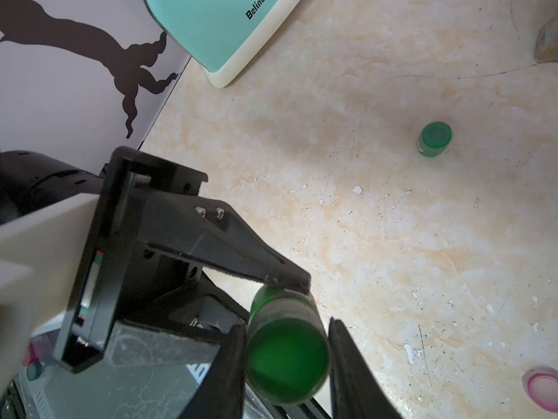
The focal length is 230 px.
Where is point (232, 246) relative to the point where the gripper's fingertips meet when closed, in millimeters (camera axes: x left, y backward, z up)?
(23, -8, 33)

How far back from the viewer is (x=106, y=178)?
10.9 centimetres

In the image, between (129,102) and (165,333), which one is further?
(129,102)

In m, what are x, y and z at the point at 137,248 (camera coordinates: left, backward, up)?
(0.063, -0.107, -0.016)

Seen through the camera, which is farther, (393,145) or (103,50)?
(103,50)

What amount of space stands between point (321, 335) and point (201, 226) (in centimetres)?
6.4

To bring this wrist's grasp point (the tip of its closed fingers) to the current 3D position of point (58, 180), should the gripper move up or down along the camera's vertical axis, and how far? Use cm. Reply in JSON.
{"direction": "up", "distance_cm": 6.4}

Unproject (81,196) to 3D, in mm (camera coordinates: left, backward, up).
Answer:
(87, -105, 6)

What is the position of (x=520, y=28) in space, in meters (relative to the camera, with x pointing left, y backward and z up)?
(-0.309, -0.284, 0.214)

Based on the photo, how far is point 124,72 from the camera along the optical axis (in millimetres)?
490

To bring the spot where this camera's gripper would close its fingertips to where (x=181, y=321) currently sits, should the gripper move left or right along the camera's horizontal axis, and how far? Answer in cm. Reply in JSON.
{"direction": "left", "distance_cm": 5.3}

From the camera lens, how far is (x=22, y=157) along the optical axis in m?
0.144

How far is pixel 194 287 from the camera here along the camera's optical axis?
0.149m

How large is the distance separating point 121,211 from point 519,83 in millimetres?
434

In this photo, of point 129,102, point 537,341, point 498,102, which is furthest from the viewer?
point 129,102

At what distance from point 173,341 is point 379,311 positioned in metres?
0.286

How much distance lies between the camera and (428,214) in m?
0.304

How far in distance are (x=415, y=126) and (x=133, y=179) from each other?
346 millimetres

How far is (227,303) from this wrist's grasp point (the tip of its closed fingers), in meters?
0.061

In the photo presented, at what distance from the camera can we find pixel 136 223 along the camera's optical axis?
105 mm

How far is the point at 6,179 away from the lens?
0.129 meters

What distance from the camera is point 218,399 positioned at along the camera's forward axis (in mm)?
63

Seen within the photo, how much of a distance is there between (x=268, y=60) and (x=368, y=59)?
0.178 m

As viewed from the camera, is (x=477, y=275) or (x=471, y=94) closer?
(x=477, y=275)

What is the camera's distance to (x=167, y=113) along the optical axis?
0.508 metres

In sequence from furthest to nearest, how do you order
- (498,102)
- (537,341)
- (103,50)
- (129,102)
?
(129,102)
(103,50)
(498,102)
(537,341)

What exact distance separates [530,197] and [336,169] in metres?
0.228
